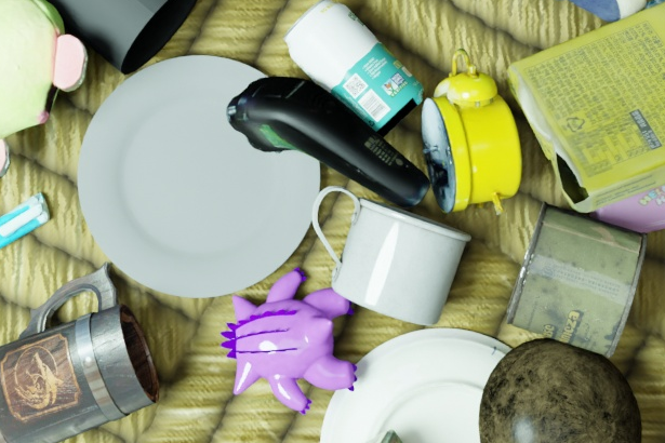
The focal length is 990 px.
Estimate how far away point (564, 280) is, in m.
0.649
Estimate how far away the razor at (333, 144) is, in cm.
69.5
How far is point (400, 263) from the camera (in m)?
0.659
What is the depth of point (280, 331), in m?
0.679
